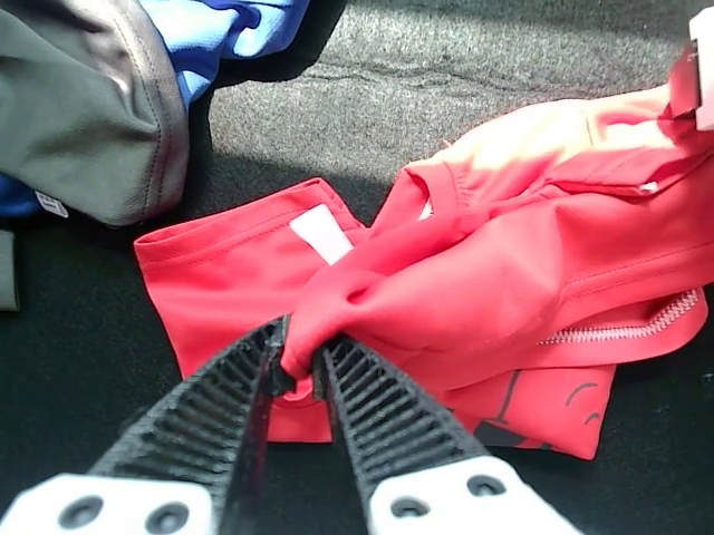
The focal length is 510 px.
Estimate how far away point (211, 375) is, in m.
0.11
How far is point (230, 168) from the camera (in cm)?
26.8
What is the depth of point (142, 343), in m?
0.27
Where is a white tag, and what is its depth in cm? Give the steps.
Position in the image: (316, 225)
Edges: (309, 244), (338, 224)
Size in pixels = √((338 − 309)² + (244 − 224)²) = 35 px
True size ≈ 1.7 cm
Depth = focal length × true size / size in pixels = 510 × 1.7 / 35 = 24.8 cm
